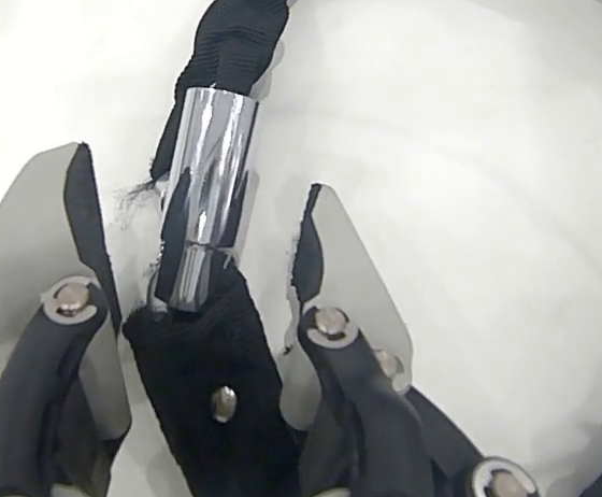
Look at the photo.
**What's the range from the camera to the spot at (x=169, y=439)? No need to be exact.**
11cm

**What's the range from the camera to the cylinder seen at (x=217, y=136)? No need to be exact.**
11cm

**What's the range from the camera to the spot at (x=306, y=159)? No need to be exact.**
15cm

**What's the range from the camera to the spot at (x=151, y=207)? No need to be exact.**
14cm

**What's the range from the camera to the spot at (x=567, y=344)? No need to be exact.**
14cm

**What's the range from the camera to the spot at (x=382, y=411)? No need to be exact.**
8cm

